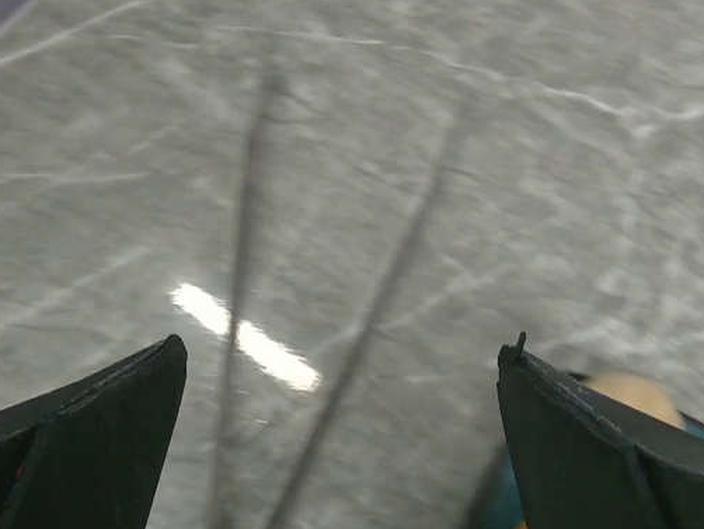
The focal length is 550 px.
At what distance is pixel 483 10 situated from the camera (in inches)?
13.75

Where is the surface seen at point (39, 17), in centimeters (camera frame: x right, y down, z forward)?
(-16.8, -13.3, 30.3)

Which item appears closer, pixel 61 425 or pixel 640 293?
pixel 61 425

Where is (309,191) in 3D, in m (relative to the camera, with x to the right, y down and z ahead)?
(-0.023, -0.039, 0.298)

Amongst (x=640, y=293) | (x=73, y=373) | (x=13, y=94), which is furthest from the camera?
(x=640, y=293)

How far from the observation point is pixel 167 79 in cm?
30.3

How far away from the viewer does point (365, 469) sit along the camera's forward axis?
262 millimetres

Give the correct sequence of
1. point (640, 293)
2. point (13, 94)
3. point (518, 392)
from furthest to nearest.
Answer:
point (640, 293), point (13, 94), point (518, 392)

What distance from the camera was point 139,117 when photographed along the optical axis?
29.4cm

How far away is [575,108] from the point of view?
34.0 cm

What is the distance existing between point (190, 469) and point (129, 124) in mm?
179

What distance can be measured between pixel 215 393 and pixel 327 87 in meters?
0.18

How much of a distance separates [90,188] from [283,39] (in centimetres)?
13.6

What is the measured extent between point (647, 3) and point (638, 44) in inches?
1.37

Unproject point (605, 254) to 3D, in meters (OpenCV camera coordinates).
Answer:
(0.147, -0.006, 0.315)

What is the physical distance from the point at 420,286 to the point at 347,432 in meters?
0.09

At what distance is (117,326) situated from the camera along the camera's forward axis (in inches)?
10.37

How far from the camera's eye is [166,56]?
0.31 metres

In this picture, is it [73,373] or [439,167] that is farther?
[439,167]

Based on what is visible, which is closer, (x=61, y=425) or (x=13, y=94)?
(x=61, y=425)

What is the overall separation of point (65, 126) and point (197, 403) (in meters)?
0.16

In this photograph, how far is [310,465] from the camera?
0.26 meters

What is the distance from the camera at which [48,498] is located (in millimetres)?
85
